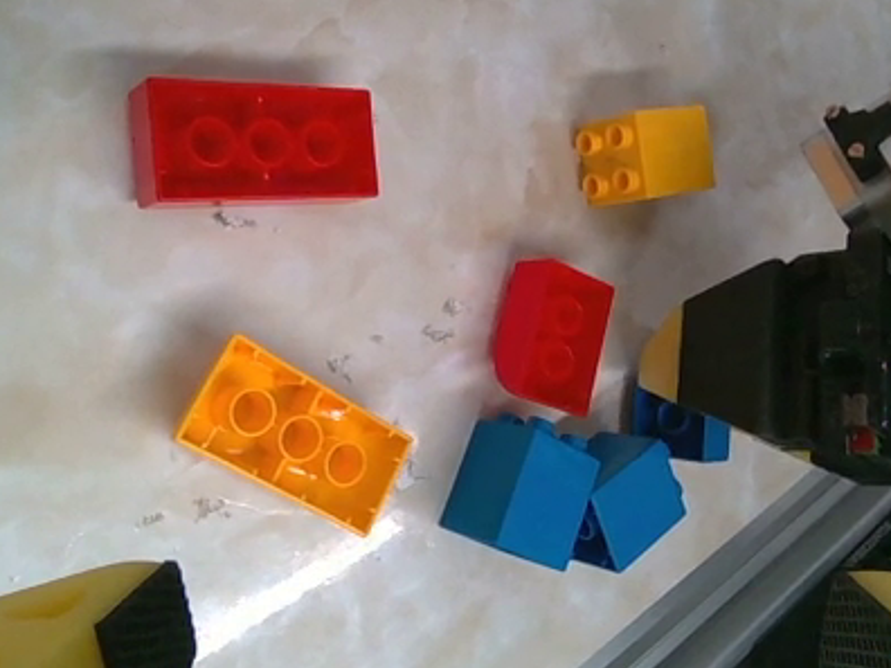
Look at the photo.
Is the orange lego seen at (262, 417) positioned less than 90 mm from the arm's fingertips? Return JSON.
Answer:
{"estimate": false}
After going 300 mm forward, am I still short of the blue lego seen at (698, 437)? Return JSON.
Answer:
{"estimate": false}
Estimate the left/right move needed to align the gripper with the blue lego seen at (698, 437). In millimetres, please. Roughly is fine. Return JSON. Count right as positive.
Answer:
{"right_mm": 71}
